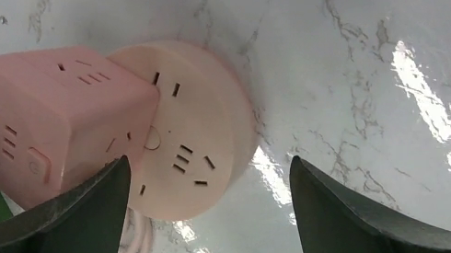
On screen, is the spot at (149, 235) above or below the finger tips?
Below
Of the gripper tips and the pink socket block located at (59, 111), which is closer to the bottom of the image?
The gripper tips
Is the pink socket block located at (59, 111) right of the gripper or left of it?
Left
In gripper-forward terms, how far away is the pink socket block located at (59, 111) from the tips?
~0.7 centimeters
